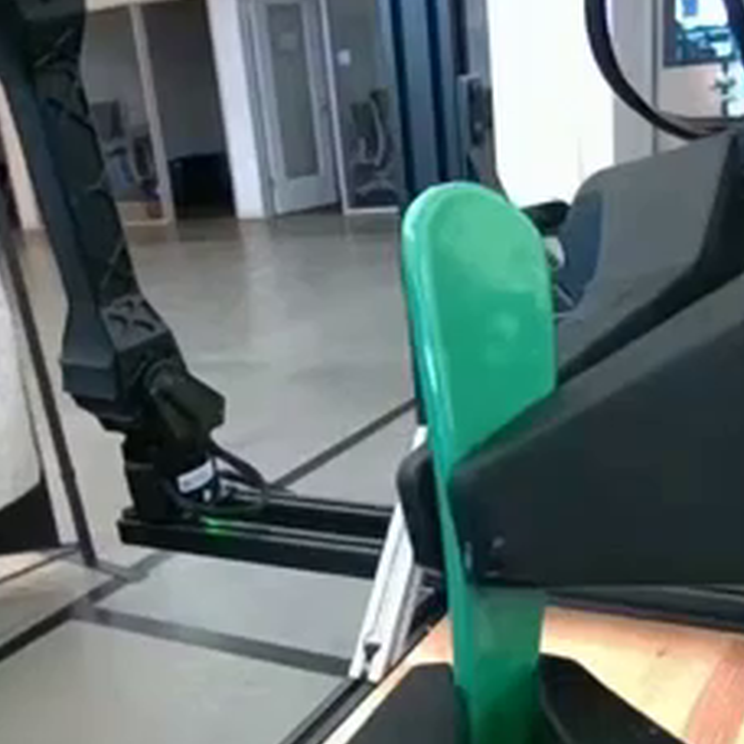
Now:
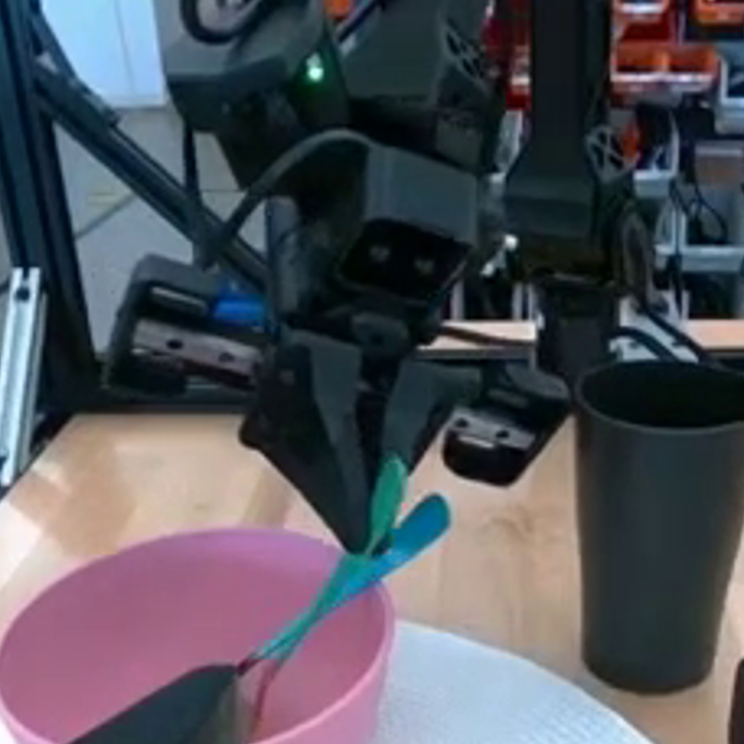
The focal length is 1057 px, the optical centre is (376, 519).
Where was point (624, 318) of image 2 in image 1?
out of view
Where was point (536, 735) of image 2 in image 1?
out of view
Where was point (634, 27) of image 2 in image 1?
out of view
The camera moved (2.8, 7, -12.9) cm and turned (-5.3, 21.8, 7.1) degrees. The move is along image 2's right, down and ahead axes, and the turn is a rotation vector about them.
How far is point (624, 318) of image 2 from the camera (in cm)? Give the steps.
Same point in image 1: out of view, so can't triangulate
Depth by eye: about 70.7 cm
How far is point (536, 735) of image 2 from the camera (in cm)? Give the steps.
Same point in image 1: out of view, so can't triangulate
Depth by eye: about 43.2 cm
